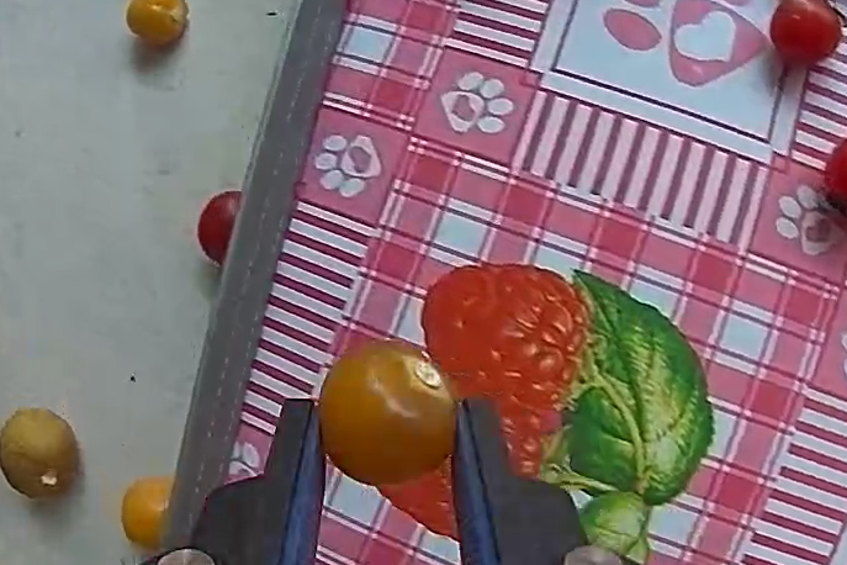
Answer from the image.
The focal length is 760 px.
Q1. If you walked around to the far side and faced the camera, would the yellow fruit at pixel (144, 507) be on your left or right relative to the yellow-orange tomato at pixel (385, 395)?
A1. right

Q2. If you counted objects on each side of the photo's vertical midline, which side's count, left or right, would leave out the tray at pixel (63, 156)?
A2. right

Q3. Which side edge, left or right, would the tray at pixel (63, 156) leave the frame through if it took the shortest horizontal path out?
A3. left

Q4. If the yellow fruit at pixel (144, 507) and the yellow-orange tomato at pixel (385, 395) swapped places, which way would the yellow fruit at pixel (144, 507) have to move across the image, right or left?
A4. right

